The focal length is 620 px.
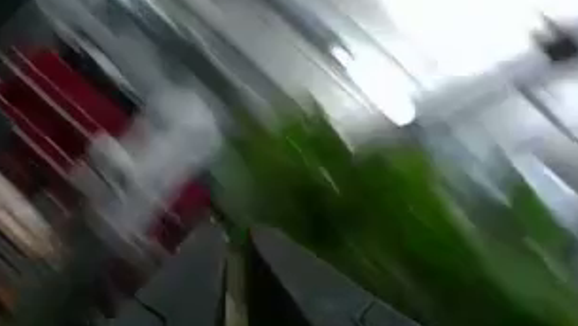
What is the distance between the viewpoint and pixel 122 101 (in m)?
4.676

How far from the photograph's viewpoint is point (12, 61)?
4.394m

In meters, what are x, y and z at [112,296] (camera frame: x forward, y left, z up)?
(2.406, 0.711, -0.541)

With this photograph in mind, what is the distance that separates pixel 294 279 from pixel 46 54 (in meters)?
4.876

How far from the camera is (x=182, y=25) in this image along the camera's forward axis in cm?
468.9

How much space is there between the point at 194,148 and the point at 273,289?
98.41 inches

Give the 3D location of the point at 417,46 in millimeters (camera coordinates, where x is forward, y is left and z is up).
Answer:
(4087, -800, 745)

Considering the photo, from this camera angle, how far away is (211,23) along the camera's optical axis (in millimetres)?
4724

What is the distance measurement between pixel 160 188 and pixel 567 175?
7.606 ft

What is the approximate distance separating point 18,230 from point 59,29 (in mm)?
2892

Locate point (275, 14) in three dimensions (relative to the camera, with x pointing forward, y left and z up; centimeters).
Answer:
(466.5, 11.3, 112.3)

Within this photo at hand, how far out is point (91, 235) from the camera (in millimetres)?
2427

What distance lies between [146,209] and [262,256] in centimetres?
243.5

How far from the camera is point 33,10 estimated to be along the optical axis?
447.1cm

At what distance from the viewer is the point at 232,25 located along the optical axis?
4743 millimetres

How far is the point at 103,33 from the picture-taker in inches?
183.13

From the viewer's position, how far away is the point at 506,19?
347.1 centimetres

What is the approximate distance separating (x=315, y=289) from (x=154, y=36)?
4.872 m
